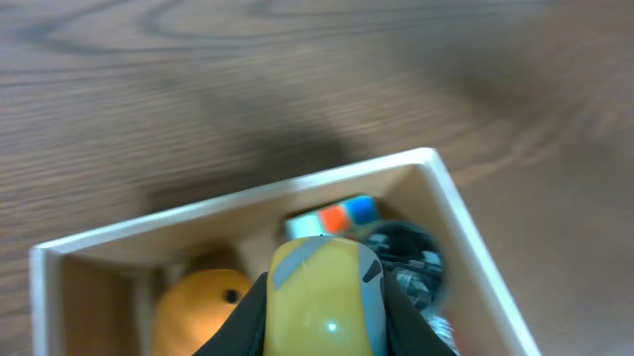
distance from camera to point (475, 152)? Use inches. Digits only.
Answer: 12.2
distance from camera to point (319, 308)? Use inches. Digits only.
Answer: 2.7
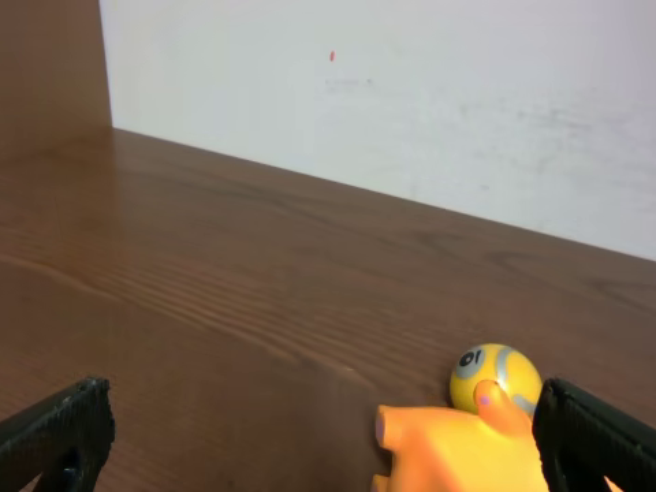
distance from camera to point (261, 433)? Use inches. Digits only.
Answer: 11.0
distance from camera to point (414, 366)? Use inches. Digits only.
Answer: 13.7
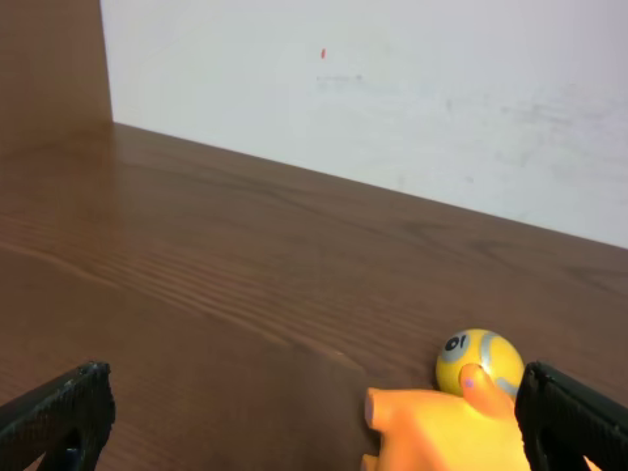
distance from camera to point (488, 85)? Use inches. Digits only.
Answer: 20.4
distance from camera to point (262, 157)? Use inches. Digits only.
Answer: 26.0
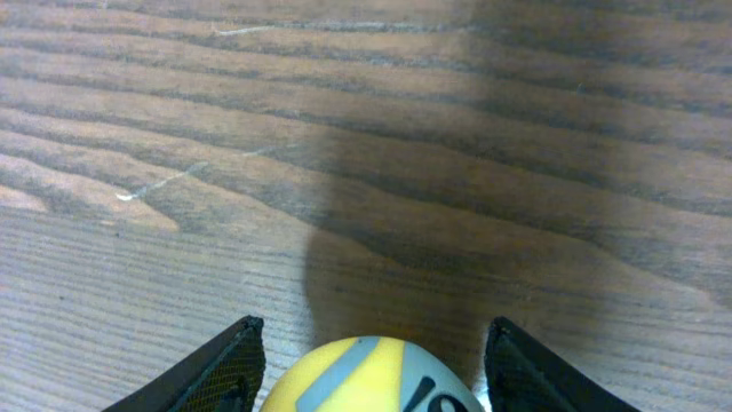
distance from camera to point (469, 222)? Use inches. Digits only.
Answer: 4.2
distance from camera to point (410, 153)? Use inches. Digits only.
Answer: 4.3
